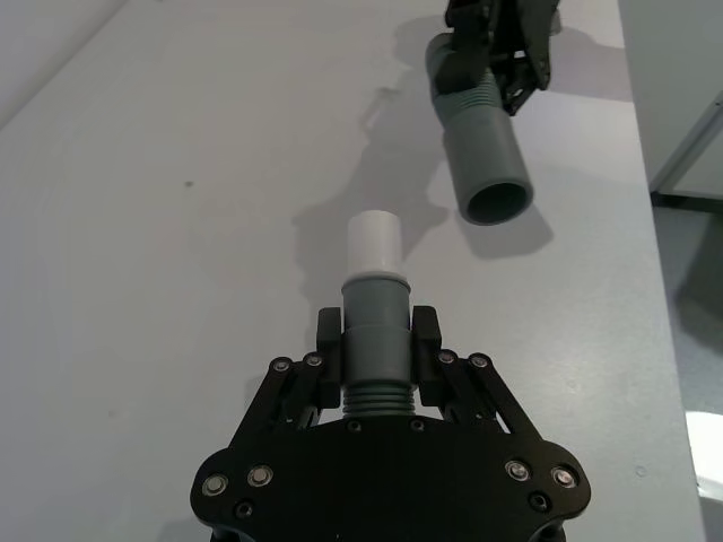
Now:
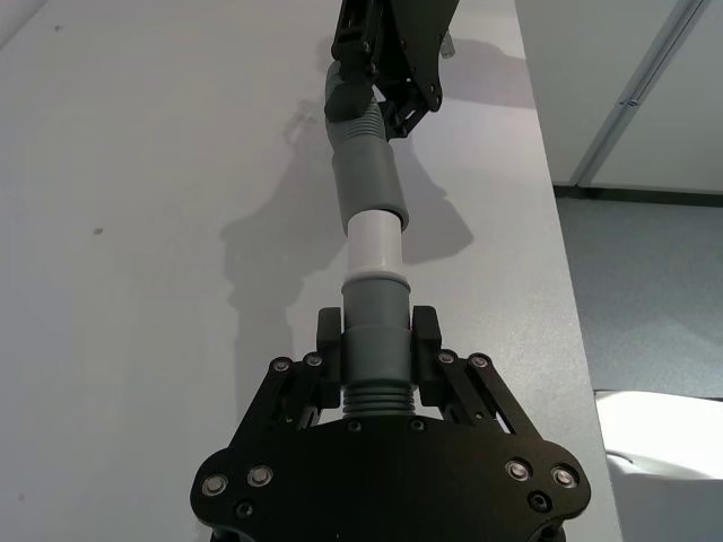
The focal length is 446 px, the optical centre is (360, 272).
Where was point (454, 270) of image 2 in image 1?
[531, 267]
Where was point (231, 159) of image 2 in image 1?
[310, 143]
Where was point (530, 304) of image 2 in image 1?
[611, 308]
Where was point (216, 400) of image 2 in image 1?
hidden
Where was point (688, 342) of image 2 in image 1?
out of view
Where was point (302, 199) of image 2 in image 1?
[378, 185]
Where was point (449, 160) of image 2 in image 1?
[530, 154]
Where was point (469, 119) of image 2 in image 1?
[554, 112]
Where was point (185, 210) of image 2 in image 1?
[265, 190]
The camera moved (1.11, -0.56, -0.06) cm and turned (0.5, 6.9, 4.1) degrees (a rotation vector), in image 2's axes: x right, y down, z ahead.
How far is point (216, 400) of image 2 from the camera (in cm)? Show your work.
Same point in image 1: hidden, so can't triangulate
Estimated depth ≈ 22.7 cm
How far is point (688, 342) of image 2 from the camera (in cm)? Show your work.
Same point in image 1: out of view, so can't triangulate
Estimated depth ≈ 123.2 cm
